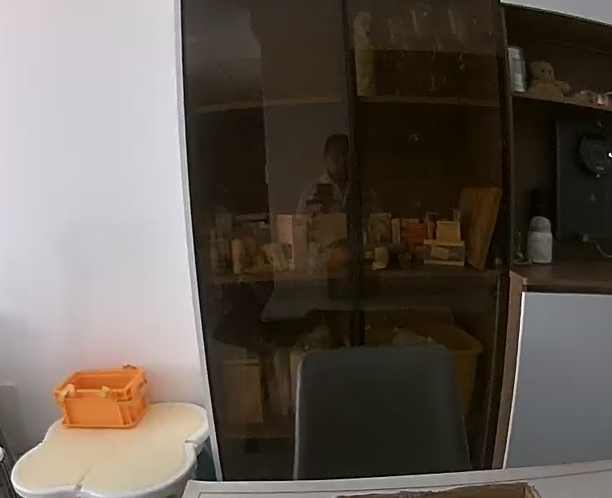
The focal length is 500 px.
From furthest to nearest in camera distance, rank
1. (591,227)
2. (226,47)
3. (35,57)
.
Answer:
(35,57) > (591,227) > (226,47)

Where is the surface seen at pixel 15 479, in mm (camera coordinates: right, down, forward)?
(-863, 618, 1160)

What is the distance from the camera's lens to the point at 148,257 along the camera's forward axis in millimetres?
1652

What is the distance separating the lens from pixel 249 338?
1384 mm

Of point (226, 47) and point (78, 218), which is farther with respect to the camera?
point (78, 218)

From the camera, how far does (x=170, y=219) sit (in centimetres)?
164.0

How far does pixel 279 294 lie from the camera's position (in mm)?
1360

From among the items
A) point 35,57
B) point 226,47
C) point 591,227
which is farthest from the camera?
point 35,57

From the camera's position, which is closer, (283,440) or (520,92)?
(520,92)

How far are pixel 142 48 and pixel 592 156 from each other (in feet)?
5.014

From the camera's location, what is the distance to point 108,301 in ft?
5.479

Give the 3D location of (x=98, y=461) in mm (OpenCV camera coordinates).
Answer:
(-624, 596, 1281)

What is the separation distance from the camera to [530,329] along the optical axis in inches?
45.85

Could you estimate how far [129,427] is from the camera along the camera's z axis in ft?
4.861

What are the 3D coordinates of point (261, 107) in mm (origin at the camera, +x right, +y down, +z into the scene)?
(-112, -376, 1270)

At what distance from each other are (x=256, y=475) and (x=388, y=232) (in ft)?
2.805

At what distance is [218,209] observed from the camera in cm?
131.7

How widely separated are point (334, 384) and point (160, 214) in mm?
903

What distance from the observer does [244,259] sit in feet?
4.410

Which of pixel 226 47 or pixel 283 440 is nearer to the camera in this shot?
pixel 226 47

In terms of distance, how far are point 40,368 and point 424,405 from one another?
57.40 inches

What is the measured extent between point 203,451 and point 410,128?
1.136 metres

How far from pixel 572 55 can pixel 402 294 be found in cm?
102.6
